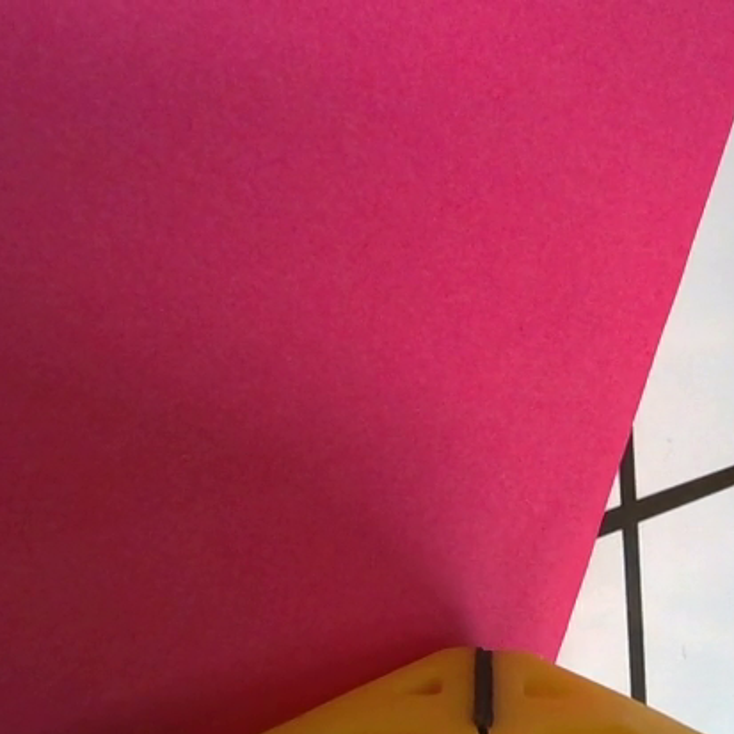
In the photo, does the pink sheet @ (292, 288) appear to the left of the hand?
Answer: yes
